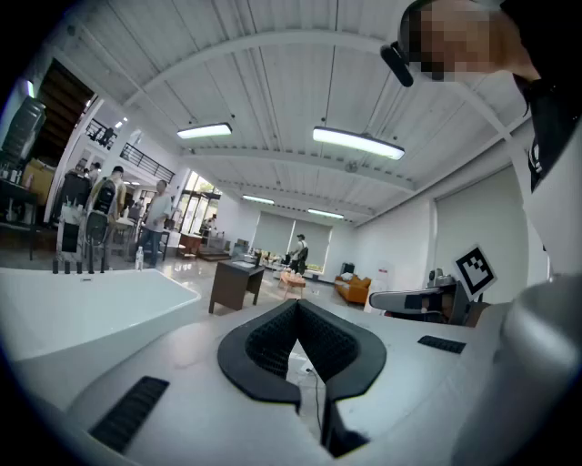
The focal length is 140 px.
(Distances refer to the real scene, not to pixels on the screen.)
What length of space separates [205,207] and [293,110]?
5059 millimetres

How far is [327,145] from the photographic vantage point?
2.080 m

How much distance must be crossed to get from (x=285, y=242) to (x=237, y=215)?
88.04 inches

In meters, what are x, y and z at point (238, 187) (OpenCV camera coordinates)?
(-2.043, -1.608, 4.581)

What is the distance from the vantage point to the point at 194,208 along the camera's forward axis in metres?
4.819

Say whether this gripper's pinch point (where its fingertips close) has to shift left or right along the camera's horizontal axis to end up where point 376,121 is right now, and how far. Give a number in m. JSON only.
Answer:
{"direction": "right", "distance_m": 1.053}

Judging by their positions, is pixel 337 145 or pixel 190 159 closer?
pixel 337 145

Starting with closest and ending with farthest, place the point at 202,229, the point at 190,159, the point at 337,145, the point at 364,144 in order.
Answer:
the point at 364,144 < the point at 337,145 < the point at 190,159 < the point at 202,229

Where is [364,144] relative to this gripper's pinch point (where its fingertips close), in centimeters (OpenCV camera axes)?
(85.1, -115.9, 134.6)

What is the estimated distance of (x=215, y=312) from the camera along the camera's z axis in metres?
1.665

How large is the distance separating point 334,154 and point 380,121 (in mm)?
1010

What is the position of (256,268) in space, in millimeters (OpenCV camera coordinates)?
(-598, 570, 2029)

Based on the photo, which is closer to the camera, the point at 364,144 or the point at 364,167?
the point at 364,144

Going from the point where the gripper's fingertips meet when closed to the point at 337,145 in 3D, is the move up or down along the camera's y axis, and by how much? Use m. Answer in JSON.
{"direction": "up", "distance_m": 1.501}

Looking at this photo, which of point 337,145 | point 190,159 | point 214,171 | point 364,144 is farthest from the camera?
point 214,171

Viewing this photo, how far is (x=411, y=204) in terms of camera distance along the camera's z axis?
2.525 metres

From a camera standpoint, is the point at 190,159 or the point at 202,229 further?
the point at 202,229

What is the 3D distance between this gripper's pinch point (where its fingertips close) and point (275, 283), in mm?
4132

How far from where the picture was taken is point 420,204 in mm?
2219

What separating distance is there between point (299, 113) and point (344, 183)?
202.6 centimetres

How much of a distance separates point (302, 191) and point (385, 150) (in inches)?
116.45

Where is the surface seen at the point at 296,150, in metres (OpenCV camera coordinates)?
(0.002, -1.551, 2.397)

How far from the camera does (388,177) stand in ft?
7.445

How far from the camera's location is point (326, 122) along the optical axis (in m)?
1.639

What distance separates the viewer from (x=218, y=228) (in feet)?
17.222

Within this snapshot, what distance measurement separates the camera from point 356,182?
3010 mm

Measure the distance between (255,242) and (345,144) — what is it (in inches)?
176.68
